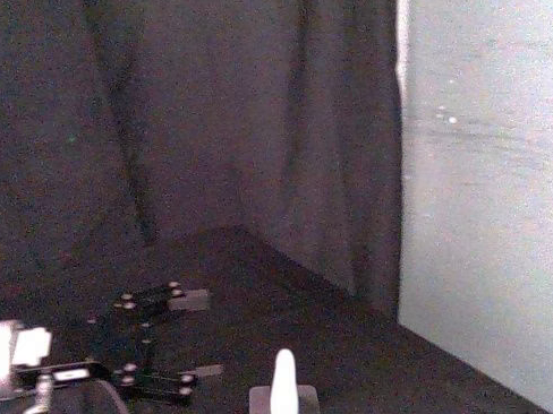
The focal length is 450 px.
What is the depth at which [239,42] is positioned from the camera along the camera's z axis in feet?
2.497

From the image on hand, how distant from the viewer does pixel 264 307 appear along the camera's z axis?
1.948 feet

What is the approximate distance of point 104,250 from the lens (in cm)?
77.9

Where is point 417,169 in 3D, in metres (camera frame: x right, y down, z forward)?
(0.260, -0.069, 0.846)

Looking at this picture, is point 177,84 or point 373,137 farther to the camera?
point 373,137

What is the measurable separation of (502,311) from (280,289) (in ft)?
1.319

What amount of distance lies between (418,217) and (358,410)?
0.527m

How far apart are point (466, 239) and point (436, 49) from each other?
32.4cm

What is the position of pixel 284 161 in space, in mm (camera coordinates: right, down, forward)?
(15, -86, 854)

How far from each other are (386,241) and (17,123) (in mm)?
677

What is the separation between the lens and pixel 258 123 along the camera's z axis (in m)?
0.821

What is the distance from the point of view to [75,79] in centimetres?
67.9

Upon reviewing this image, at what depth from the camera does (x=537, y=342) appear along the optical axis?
72.3 cm

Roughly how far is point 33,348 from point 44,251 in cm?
45.6

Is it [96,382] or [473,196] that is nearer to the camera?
[96,382]

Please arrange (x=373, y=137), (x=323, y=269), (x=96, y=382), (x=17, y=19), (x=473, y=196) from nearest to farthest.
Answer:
(x=96, y=382) < (x=17, y=19) < (x=473, y=196) < (x=373, y=137) < (x=323, y=269)

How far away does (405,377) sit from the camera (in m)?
0.448

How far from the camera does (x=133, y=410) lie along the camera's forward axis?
42.6 cm

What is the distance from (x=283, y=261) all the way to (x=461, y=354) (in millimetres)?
421

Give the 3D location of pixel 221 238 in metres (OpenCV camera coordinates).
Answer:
(-0.103, 0.059, 0.828)

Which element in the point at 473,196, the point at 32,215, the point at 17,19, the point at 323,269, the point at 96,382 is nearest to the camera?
the point at 96,382

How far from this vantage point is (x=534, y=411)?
1.294 feet

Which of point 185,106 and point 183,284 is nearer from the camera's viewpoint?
point 183,284
